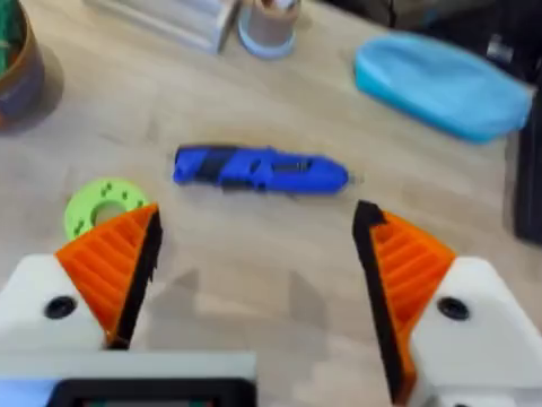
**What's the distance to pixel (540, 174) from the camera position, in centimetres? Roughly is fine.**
That's 56 centimetres.

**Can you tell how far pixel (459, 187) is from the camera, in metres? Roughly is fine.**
It's about 0.57 metres away.

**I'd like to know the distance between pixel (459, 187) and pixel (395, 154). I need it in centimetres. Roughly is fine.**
Best guess: 10 centimetres.

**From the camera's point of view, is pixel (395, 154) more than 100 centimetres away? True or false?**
False.

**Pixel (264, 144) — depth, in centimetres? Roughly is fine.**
52 centimetres.

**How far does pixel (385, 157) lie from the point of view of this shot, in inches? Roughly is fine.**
Looks like 22 inches.

